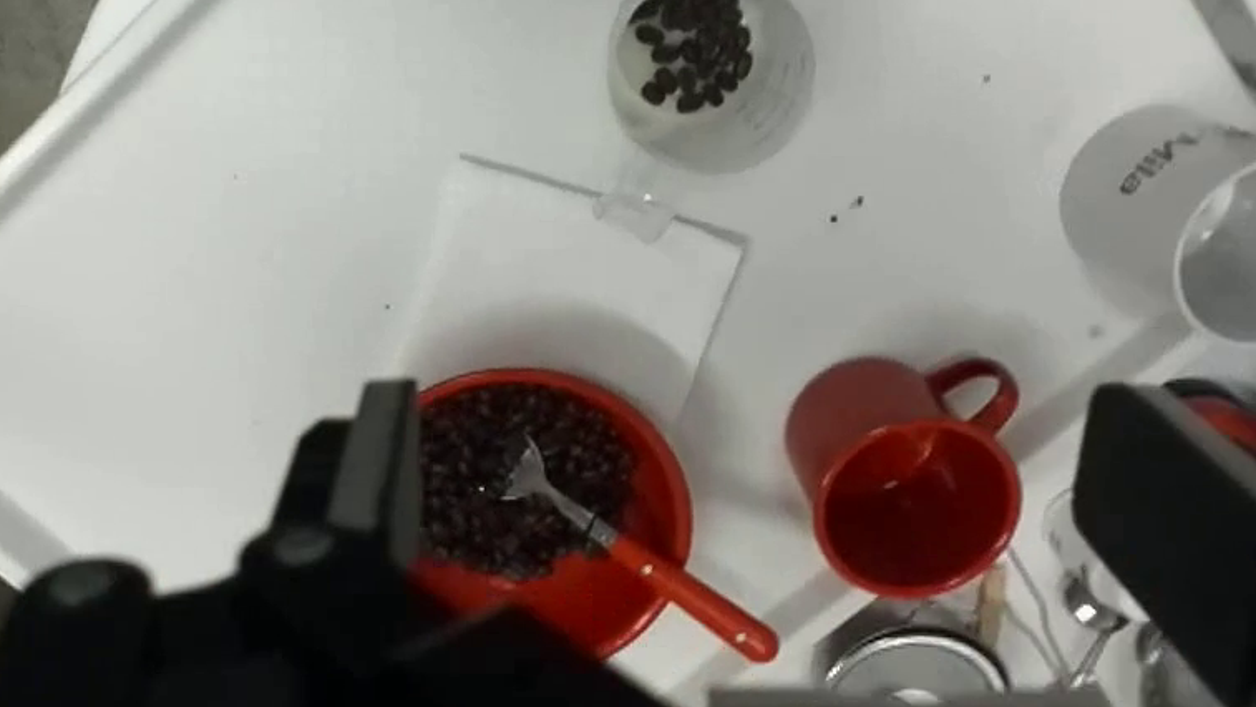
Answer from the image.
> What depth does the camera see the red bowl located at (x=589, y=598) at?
62.8 cm, roughly.
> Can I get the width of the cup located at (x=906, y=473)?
9.4 cm
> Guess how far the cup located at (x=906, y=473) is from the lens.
60.5 cm.
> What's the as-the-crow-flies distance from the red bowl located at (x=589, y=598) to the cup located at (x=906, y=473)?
Roughly 17.2 cm in a straight line.
